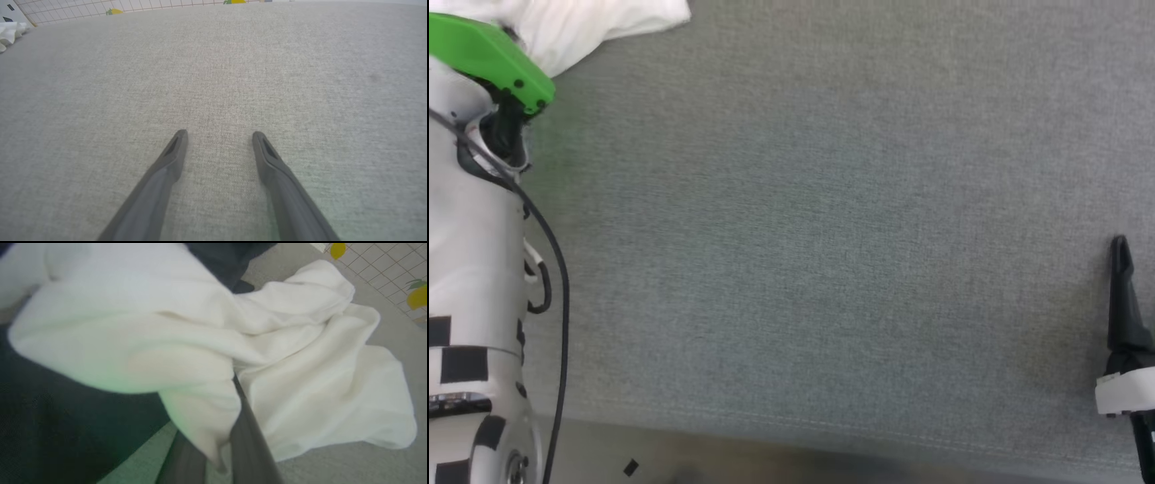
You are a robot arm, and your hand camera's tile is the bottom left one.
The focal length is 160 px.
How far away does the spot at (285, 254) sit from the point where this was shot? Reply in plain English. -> It's roughly 20.2 centimetres from the lens.
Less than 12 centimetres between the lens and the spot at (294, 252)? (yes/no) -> no
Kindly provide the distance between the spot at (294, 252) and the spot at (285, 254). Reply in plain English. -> Close to 1.7 centimetres.
